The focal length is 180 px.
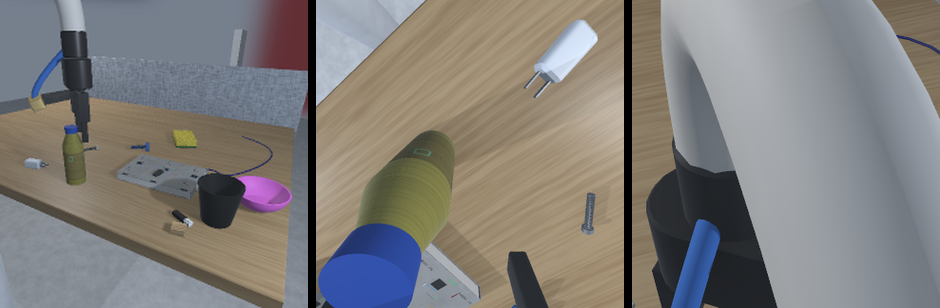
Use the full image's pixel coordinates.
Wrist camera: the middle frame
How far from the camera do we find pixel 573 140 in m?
0.193

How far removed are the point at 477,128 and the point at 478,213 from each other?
4.06 inches

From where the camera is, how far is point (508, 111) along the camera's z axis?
0.180 m

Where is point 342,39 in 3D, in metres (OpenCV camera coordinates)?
(-0.599, -0.539, 0.803)

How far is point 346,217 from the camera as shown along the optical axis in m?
0.210

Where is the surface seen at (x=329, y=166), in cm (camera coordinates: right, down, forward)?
(-15.5, 1.4, 18.9)

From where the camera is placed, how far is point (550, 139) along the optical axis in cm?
19.1

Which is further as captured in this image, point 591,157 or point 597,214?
point 597,214

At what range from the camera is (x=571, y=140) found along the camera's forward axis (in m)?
0.192

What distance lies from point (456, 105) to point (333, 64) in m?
1.006

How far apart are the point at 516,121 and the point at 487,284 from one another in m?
0.233

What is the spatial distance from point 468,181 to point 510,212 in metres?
0.066

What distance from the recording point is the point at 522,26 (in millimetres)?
157

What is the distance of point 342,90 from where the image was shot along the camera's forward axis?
16.5 cm

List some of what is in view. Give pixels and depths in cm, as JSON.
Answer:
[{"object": "bolt", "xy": [589, 214], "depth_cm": 21.2}, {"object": "plug", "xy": [564, 53], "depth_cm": 14.6}, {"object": "bottle", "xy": [386, 248], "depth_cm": 5.5}]

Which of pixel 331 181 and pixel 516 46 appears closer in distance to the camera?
pixel 516 46

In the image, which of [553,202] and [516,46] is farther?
[553,202]

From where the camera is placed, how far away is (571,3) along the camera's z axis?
154 millimetres
